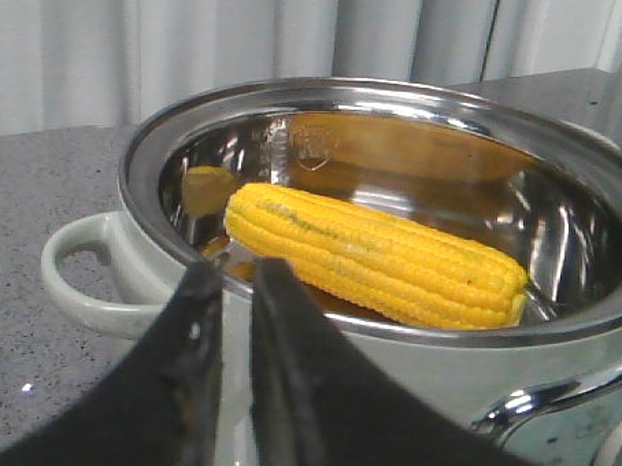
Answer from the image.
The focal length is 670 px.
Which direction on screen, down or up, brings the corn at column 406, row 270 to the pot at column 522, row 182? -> up
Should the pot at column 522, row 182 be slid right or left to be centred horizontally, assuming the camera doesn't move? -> left
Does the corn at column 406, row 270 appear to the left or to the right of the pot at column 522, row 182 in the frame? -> left
